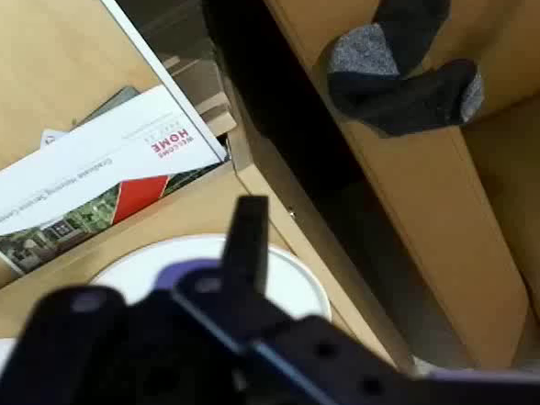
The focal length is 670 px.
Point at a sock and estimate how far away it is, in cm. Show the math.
Position in the image: (421, 103)
Endpoints: (330, 56), (444, 20)
Apparent size = √((444 − 330)² + (56 − 20)²) = 120 px
True size ≈ 10.6 cm
Depth = focal length × true size / apparent size = 670 × 10.6 / 120 = 59.2 cm
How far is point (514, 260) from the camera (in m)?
0.832
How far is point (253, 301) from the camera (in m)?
0.110
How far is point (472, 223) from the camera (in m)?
0.735
